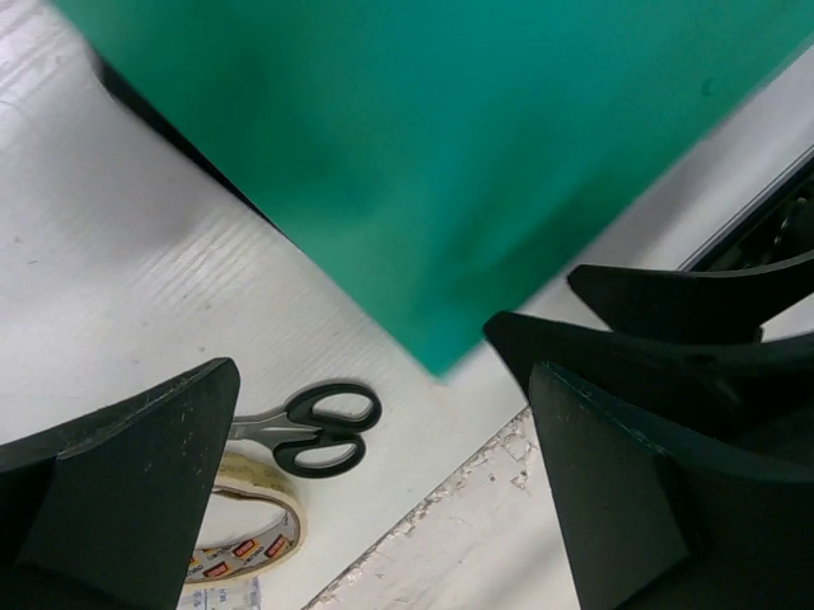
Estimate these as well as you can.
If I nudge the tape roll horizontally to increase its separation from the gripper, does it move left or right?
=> Left.
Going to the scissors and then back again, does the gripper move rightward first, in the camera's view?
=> No.
